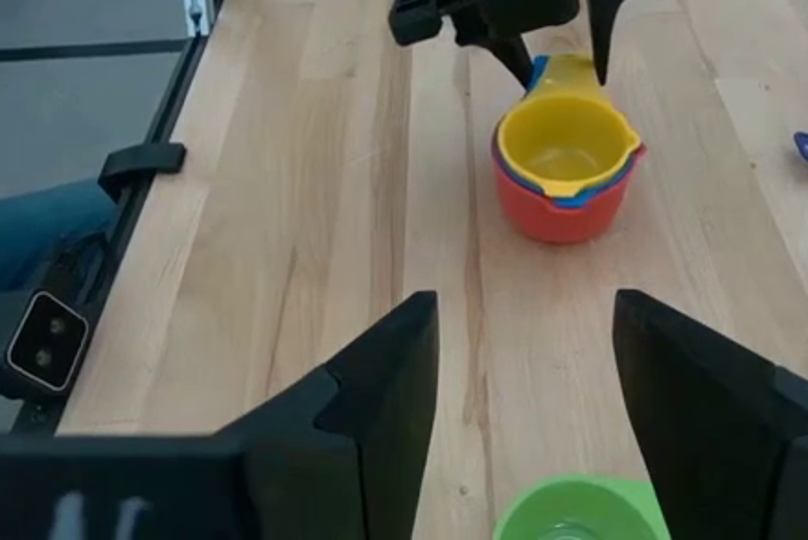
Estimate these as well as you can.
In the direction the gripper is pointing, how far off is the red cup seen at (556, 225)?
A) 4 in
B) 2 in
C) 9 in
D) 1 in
C
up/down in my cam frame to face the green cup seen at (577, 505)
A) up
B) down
B
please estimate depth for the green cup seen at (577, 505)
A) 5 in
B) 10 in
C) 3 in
B
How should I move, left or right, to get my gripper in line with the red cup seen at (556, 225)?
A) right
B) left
A
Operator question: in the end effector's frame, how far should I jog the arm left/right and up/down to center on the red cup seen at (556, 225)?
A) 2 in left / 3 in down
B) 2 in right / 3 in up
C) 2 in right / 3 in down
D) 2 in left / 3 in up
C
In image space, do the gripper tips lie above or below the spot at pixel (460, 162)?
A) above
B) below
B
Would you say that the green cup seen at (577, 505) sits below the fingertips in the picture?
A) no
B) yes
B
